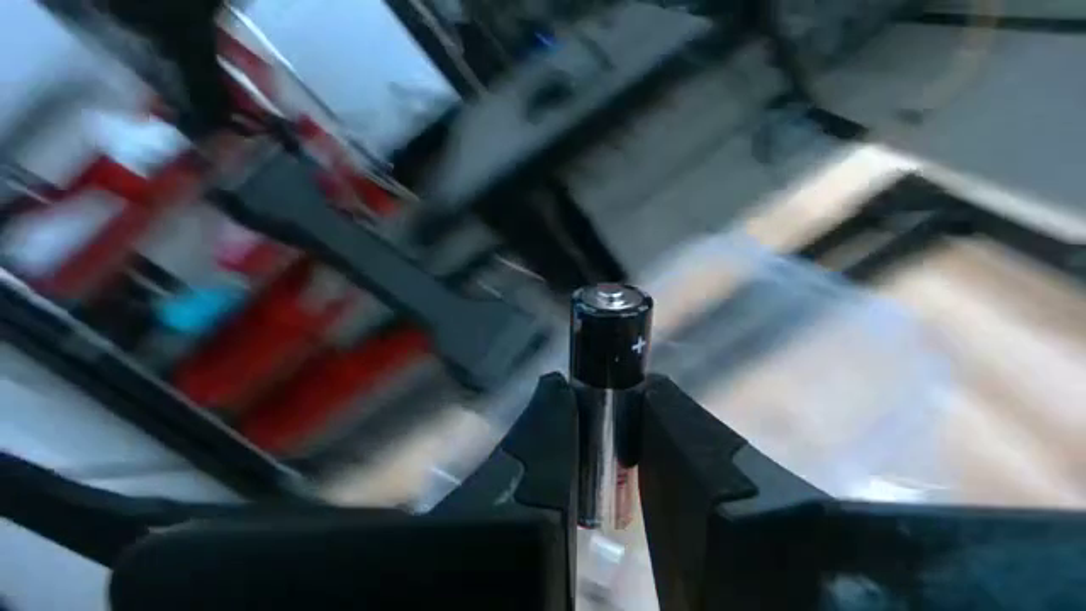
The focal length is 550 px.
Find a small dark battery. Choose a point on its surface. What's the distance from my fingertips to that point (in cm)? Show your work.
Where the fingertips would meet: at (605, 400), depth ≈ 10.9 cm
Small dark battery: at (608, 421), depth ≈ 9.4 cm
Forward = object depth − fingertip depth = 9.4 − 10.9 = -1.5 cm
Right of the fingertips ≈ -0.1 cm
Down from the fingertips ≈ 0.1 cm
Distance = √(forward² + right² + down²) = √((-1.5)² + (-0.1)² + 0.1²) = 1.5 cm
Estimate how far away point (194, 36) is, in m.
0.30
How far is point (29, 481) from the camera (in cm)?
43.9
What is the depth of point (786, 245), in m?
0.52
